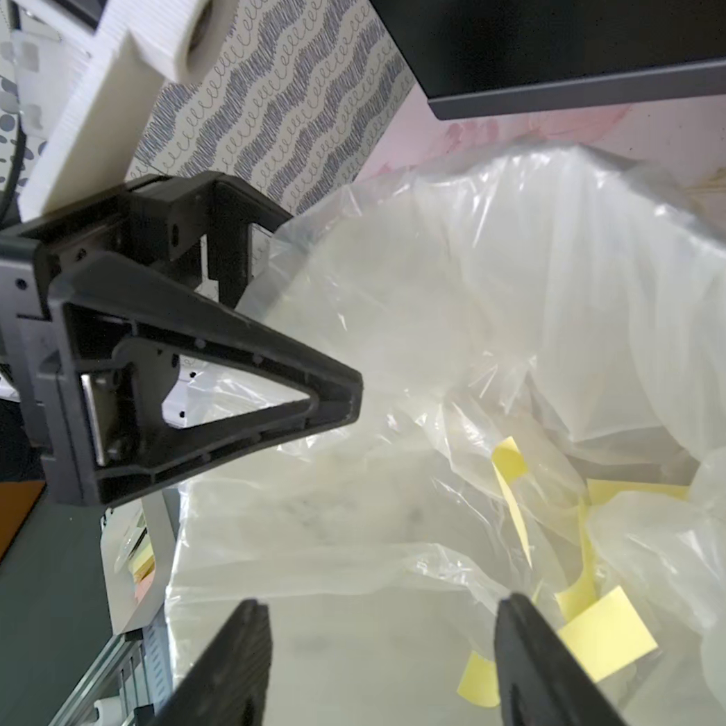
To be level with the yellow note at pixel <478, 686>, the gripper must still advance 6.3 centimetres.
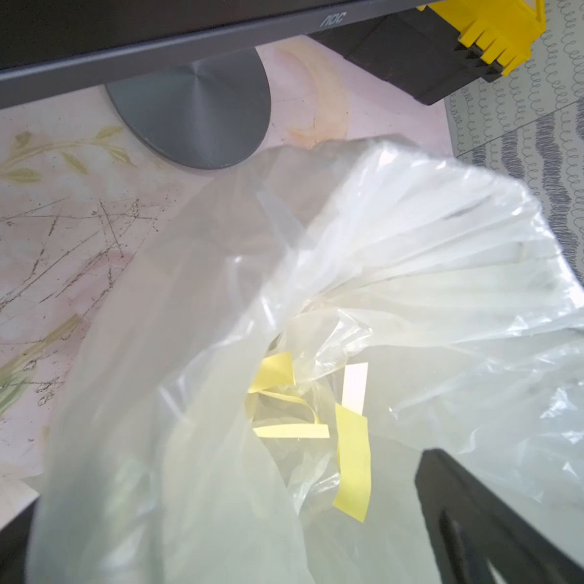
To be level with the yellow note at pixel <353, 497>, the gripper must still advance 7.5 centimetres.
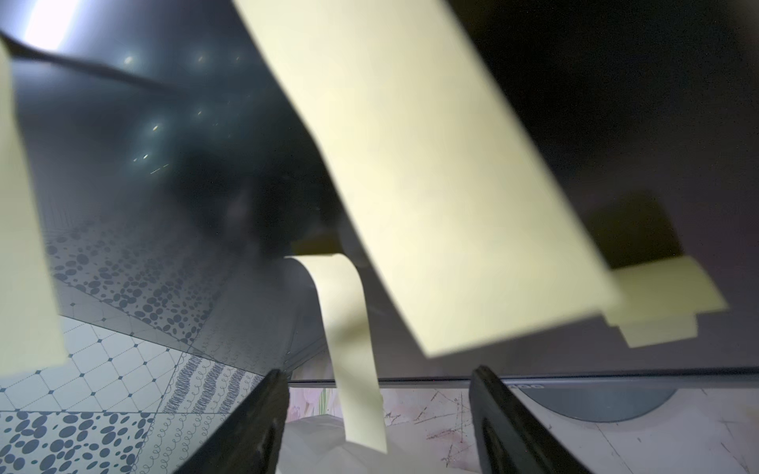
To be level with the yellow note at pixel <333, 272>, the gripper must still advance 1.7 centimetres.
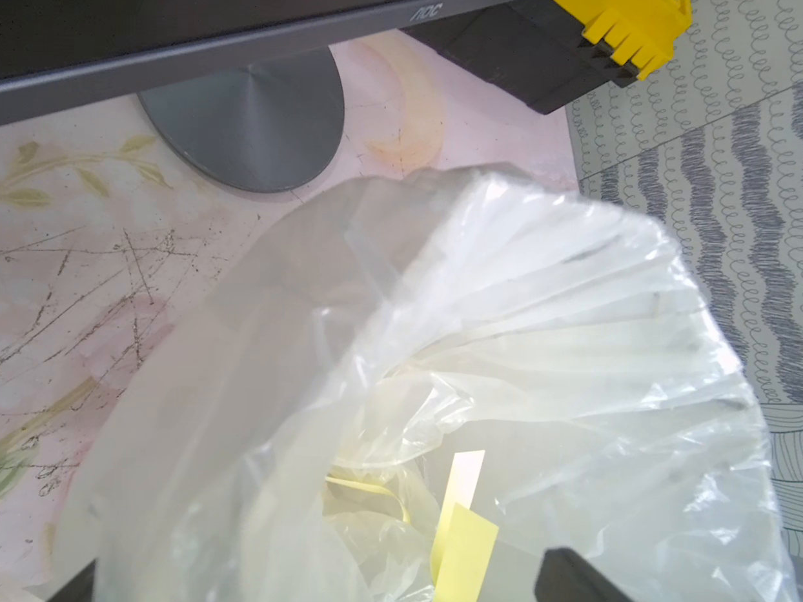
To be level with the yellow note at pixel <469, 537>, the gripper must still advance 8.8 centimetres.
